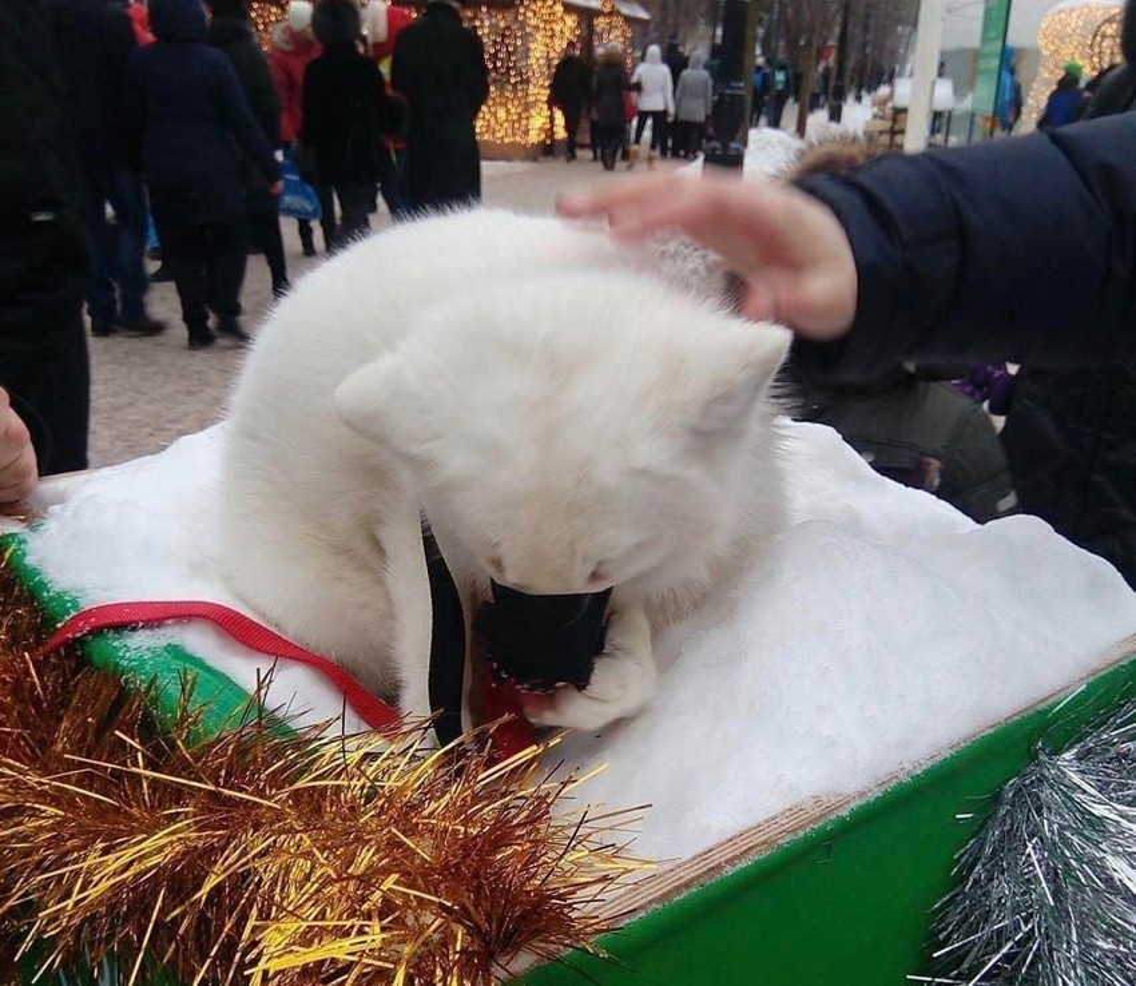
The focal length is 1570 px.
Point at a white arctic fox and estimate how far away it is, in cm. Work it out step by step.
Location: (497, 446)
Opposite edges: (225, 474), (770, 418)
Size in the image = sqrt((770 - 225)^2 + (474 - 418)^2) = 548 px
Real size ≈ 35.0 cm
Depth = focal length * real size / size in the image = 1570 * 35.0 / 548 = 100.3 cm
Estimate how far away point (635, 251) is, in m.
1.030
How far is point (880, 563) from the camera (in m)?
1.015
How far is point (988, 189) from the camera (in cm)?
101.0
